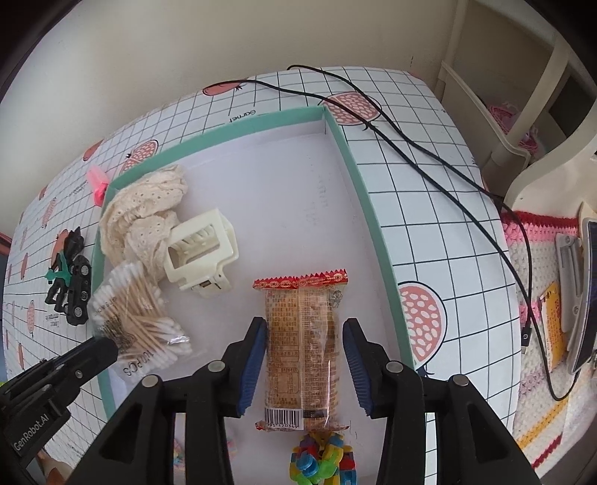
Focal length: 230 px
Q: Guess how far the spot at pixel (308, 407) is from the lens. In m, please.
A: 0.105
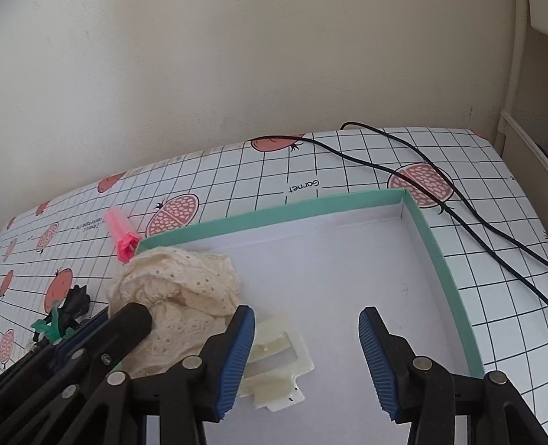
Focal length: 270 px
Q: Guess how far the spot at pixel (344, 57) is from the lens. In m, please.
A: 0.302
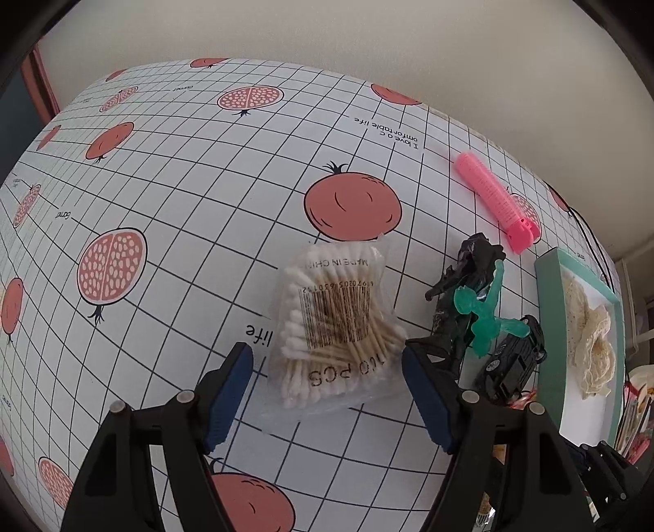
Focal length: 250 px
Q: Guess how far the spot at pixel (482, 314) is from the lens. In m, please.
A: 0.110
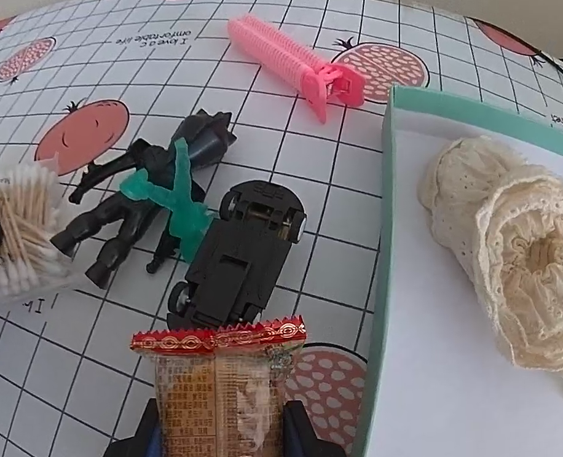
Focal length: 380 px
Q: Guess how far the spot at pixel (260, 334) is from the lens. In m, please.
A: 0.111
